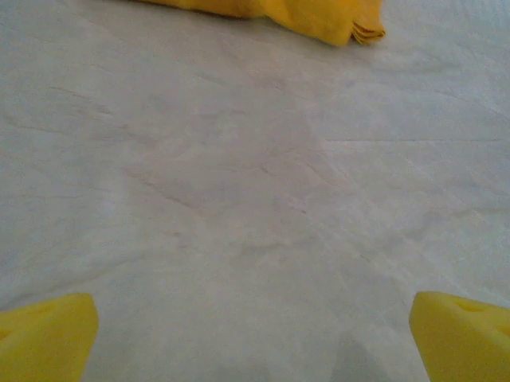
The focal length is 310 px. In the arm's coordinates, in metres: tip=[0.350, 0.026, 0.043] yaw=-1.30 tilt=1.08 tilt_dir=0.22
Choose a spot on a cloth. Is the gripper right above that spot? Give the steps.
Cloth: at (327, 20)
Where the gripper would land: (246, 328)
Error right in the image ≈ 0.048 m
Error up in the image ≈ 0.174 m
Image right, in the arm's axes = (cos(yaw), sin(yaw)) = (cos(-1.30), sin(-1.30)) = (0.267, -0.964)
Image up, in the arm's axes = (-sin(yaw), cos(yaw)) = (0.964, 0.267)
Move = error right × image right + error up × image up = 0.048 × (0.267, -0.964) + 0.174 × (0.964, 0.267) = (0.181, 0.000) m
New position = tip + move = (0.350, 0.026) + (0.181, 0.000) = (0.531, 0.026) m
Distance to move = √(0.181² + 0.000²) = 0.181 m
Lined up (within 0.02 m)? 0.181 ≥ 0.02, so no
